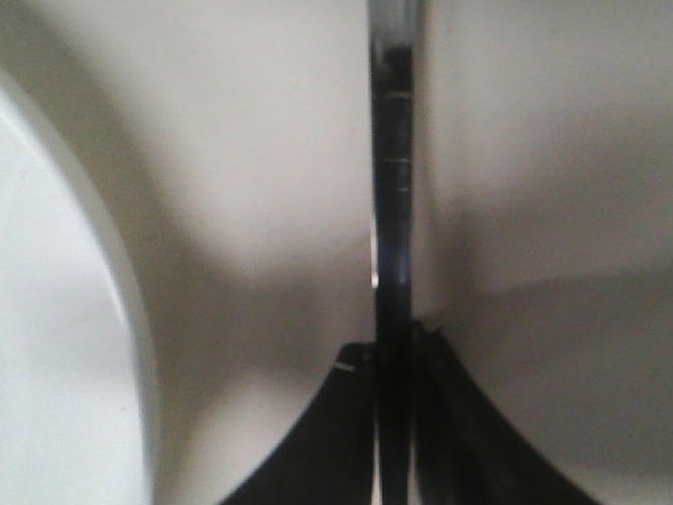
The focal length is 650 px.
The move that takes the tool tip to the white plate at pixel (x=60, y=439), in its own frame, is 6.9 centimeters left, 1.9 centimeters down and 1.0 centimeters forward.
